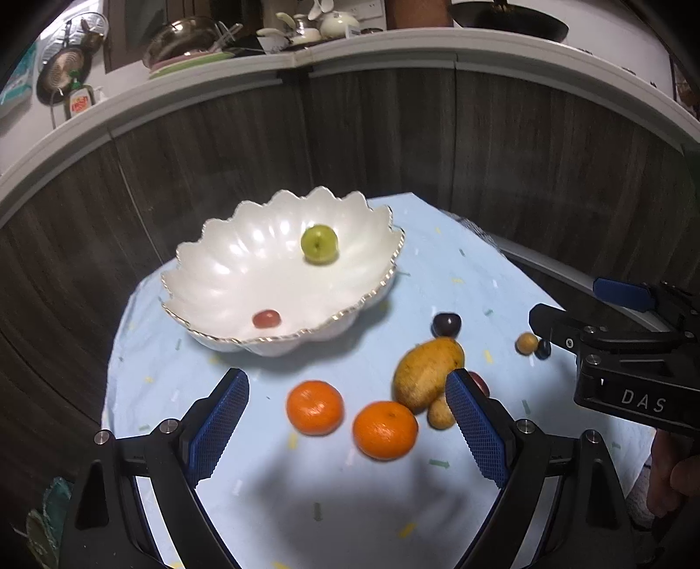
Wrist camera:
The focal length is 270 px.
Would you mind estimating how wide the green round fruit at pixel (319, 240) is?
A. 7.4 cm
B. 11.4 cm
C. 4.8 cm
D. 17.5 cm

C

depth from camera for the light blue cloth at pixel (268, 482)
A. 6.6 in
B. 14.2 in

A

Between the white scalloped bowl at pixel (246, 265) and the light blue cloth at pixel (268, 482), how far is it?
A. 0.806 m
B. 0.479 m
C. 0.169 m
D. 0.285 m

D

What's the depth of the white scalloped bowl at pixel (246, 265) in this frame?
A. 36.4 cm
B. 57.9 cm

A

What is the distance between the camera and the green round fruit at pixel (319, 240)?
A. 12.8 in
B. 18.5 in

A

